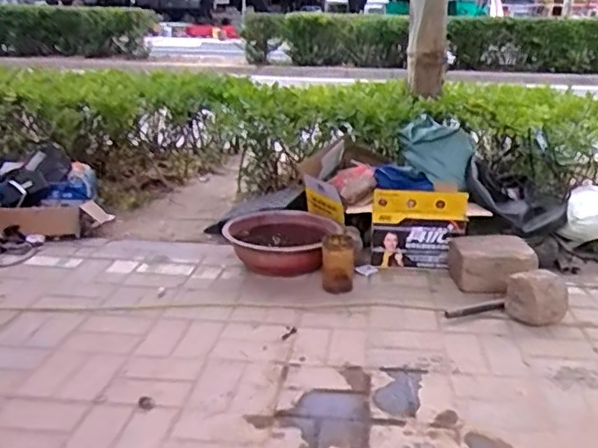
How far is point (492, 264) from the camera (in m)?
1.82
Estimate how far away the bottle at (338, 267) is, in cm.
180.4
